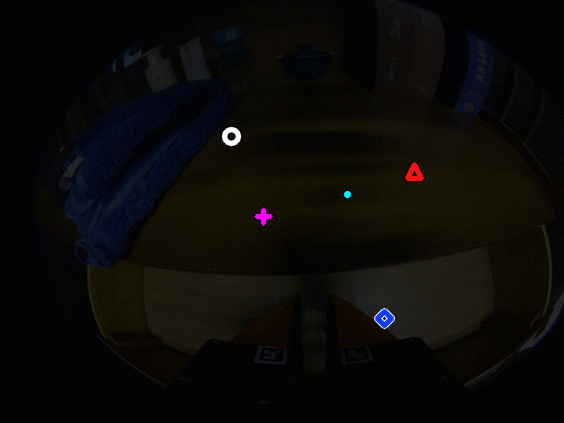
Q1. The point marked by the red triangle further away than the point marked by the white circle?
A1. No

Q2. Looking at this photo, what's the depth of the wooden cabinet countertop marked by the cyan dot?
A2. ~88mm

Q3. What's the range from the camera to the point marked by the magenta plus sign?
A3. ~91mm

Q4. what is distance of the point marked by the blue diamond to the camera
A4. ~141mm

